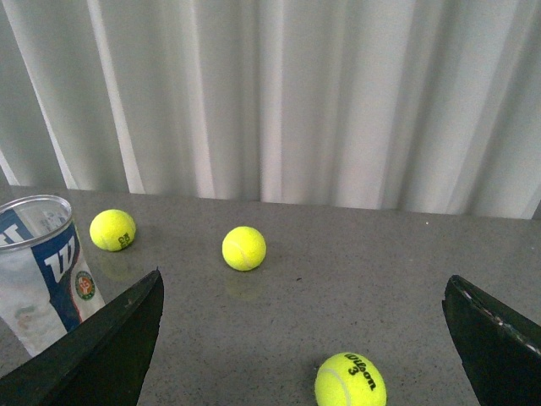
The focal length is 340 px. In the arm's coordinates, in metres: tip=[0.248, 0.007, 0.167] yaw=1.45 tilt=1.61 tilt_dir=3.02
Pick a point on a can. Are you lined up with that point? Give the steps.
Can: at (37, 267)
Spot straight below the gripper: below the image
Error right in the image ≈ -0.181 m
Error up in the image ≈ 0.117 m
Image right, in the arm's axes = (cos(yaw), sin(yaw)) = (cos(1.45), sin(1.45)) = (0.121, 0.993)
Image up, in the arm's axes = (-sin(yaw), cos(yaw)) = (-0.993, 0.121)
Move = error right · image right + error up · image up = -0.181 · (0.121, 0.993) + 0.117 · (-0.993, 0.121) = (-0.138, -0.166) m
Target = tip + move = (0.248, 0.007) + (-0.138, -0.166) = (0.110, -0.159) m
Length of the move = √((-0.138)² + (-0.166)²) = 0.216 m
Lined up (within 0.02 m)? 0.216 ≥ 0.02, so no
